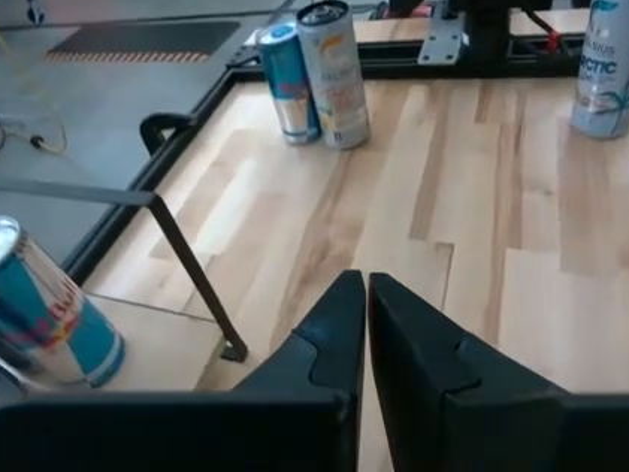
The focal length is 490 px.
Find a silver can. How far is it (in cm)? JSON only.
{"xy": [324, 18], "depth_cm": 47.5}
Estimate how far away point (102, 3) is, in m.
3.873
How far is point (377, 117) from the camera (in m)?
0.601
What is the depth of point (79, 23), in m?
3.637
